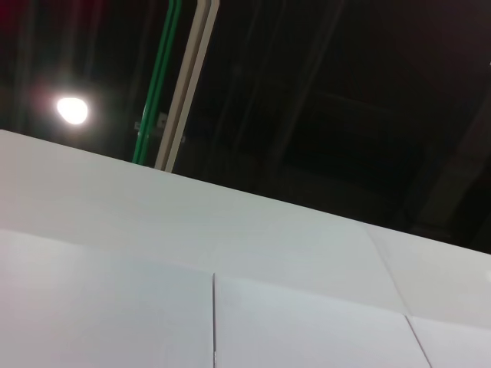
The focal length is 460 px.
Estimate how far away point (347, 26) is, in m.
2.21
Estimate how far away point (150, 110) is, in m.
2.34
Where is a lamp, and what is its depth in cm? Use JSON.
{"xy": [73, 110], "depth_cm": 232.2}
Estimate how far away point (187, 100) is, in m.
2.30
